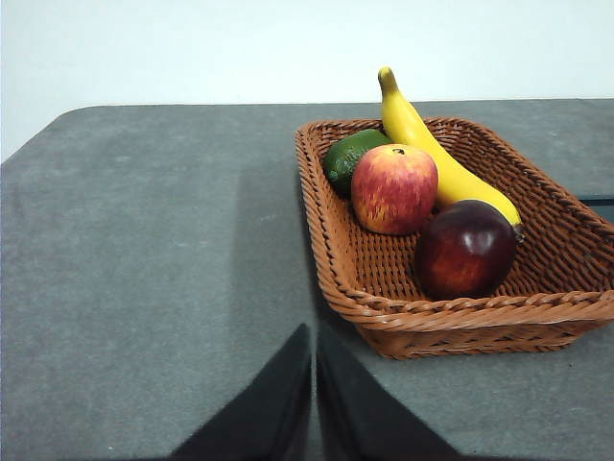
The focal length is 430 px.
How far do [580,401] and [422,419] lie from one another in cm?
9.3

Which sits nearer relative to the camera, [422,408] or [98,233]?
[422,408]

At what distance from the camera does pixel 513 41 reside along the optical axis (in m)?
0.705

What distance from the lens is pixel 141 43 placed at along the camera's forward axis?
2.093 feet

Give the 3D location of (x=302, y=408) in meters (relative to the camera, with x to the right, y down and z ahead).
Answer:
(-0.003, 0.040, 0.100)

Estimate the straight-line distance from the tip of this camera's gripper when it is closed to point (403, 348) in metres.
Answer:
0.141

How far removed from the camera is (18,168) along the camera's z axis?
1.584 feet

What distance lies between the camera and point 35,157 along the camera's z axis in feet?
1.671

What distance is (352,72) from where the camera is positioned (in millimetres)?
700

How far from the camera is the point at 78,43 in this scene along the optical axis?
62.7cm

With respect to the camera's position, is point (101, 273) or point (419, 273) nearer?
point (419, 273)

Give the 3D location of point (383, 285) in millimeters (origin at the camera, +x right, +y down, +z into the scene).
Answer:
(50, 39, 314)

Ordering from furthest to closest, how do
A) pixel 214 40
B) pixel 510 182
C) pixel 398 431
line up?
pixel 214 40
pixel 510 182
pixel 398 431

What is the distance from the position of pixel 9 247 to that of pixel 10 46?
1.373ft

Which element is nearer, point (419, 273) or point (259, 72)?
point (419, 273)

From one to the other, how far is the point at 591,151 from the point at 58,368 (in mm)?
623

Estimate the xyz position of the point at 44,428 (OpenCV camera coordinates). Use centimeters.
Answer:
(-14.0, 10.2, 22.6)

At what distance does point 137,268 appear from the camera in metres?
0.340

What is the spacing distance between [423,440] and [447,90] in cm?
75.0

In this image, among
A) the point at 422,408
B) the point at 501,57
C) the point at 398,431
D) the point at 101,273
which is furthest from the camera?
the point at 501,57

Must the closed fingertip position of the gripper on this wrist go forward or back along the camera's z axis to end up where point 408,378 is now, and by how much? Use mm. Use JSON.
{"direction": "forward", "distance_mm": 134}

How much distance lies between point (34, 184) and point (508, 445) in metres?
0.478

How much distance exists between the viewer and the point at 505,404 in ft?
0.802

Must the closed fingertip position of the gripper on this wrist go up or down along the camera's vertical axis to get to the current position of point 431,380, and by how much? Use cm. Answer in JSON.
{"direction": "down", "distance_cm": 5.8}

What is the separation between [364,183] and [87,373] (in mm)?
227

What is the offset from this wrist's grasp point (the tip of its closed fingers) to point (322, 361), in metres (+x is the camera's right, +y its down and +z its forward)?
(0.001, 0.000, -0.023)

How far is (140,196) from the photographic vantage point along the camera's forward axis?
43.8 cm
